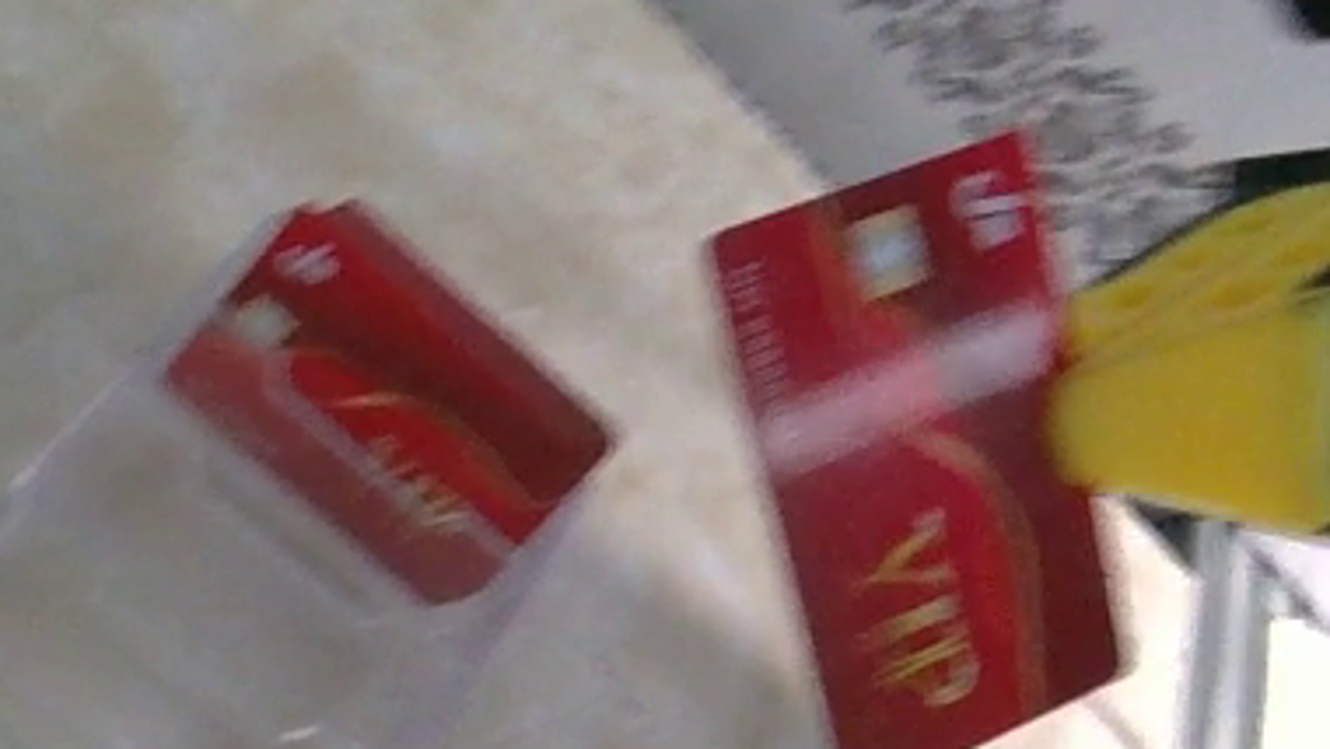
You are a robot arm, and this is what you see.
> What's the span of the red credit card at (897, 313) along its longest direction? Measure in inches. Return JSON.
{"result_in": 3.2}
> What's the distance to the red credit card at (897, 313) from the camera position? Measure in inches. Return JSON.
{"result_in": 7.4}
